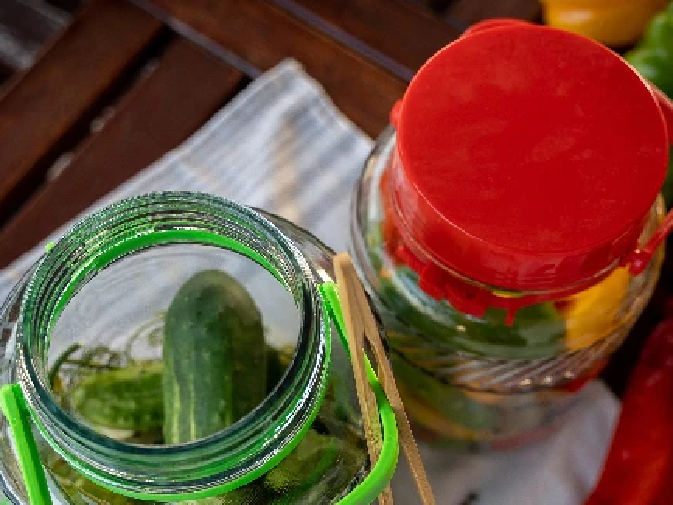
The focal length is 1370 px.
Operator: Please determine how far apart point (634, 126) and the red plastic jar lid at (527, 157) are. In centimetres, please. Answer in JSON.
Robot: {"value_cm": 4.8}
Operator: Say whether the glass jar with red lid at (516, 226) is located less than 40 centimetres from the camera that shot this. Answer in JSON.
Robot: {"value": false}
Operator: So how far away from us is point (412, 401) in this picture in centimetres? Answer in JSON.
Robot: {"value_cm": 67.6}
Operator: How far away does the cucumber in jar at (212, 389) sit from the point where this was shot in centimetres? Answer in JSON.
Robot: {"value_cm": 56.4}
Operator: How far away does the red plastic jar lid at (527, 157) sit from the point where this was shot in centimetres? Answer in JSON.
Robot: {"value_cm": 54.2}
